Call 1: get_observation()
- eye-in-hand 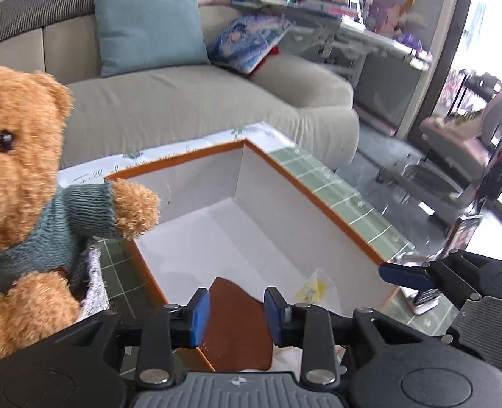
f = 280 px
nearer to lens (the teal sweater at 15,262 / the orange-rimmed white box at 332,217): teal sweater
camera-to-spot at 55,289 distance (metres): 0.127
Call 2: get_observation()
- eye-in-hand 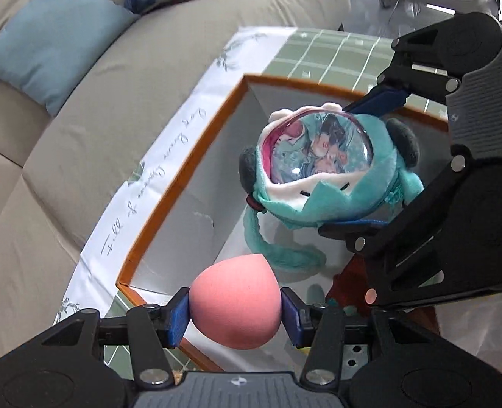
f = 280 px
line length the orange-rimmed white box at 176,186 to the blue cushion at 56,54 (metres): 0.803
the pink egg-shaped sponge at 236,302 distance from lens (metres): 0.115
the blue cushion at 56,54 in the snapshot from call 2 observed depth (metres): 0.614
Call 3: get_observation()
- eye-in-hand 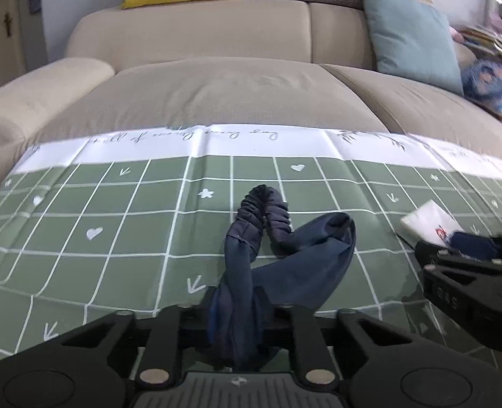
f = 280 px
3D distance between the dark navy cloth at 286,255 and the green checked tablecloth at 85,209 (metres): 0.188
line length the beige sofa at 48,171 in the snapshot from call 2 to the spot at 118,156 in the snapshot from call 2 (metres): 0.263
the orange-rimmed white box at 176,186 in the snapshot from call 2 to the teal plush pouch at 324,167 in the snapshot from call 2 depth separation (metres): 0.054
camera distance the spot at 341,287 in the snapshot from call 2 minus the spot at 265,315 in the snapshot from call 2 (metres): 0.108
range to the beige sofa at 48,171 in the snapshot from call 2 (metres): 0.545
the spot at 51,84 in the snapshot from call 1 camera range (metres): 0.126
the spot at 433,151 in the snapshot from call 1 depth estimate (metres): 1.592
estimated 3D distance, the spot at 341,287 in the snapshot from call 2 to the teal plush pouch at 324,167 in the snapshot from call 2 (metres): 0.117
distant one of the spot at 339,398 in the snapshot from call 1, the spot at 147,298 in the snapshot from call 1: spot at 147,298 in the snapshot from call 1
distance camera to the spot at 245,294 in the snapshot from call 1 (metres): 0.336
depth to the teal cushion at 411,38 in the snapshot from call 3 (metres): 0.791
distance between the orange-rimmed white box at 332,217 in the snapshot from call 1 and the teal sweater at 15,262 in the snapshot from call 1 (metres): 0.310
